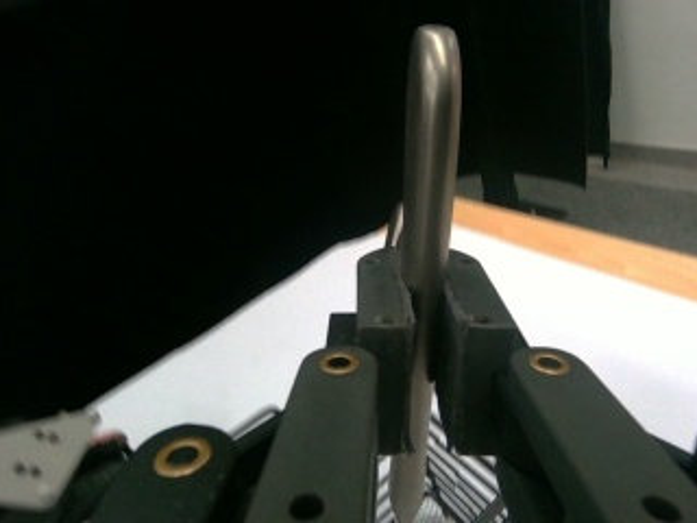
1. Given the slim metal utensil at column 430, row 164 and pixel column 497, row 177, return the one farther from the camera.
Pixel column 497, row 177
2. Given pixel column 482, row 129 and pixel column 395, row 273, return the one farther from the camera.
Pixel column 482, row 129
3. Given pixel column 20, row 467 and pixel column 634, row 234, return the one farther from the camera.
Pixel column 634, row 234
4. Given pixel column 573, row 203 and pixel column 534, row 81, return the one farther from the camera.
Pixel column 573, row 203
